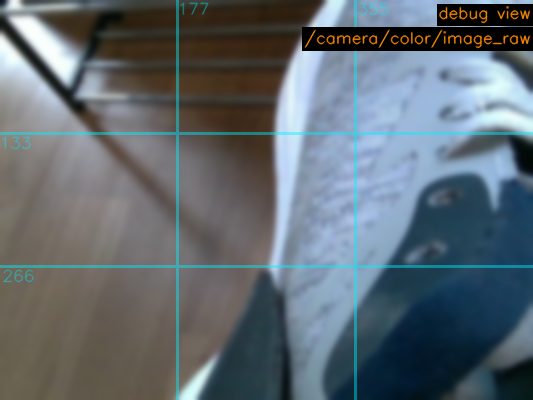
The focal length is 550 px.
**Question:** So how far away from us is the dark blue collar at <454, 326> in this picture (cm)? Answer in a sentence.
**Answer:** Measured from the camera, the dark blue collar at <454, 326> is 6.1 cm away.

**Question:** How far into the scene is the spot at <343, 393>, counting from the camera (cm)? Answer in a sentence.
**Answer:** The z-distance from the camera to the spot at <343, 393> is 6.5 cm.

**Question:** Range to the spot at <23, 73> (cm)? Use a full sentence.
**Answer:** The camera's distance to the spot at <23, 73> comes out to 89.4 cm.

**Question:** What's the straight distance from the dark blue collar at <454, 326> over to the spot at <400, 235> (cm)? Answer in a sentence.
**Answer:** The real-world distance between the dark blue collar at <454, 326> and the spot at <400, 235> is approximately 1.9 cm.

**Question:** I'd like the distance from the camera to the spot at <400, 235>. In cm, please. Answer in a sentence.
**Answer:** Measured from the camera, the spot at <400, 235> is 7.8 cm away.

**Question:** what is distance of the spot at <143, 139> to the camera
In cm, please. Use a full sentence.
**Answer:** The camera's distance to the spot at <143, 139> comes out to 75.7 cm.

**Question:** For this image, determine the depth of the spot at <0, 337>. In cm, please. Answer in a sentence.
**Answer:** The distance between the lens and the spot at <0, 337> is 67.0 cm.

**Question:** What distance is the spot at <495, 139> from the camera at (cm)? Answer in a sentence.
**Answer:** The z-distance from the camera to the spot at <495, 139> is 8.2 cm.

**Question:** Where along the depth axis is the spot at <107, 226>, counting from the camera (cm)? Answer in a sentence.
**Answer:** Along the camera's viewing axis, the spot at <107, 226> is 70.3 cm out.

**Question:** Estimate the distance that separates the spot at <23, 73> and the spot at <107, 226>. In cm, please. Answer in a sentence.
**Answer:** The estimated distance from the spot at <107, 226> to the spot at <23, 73> is 37.2 cm.

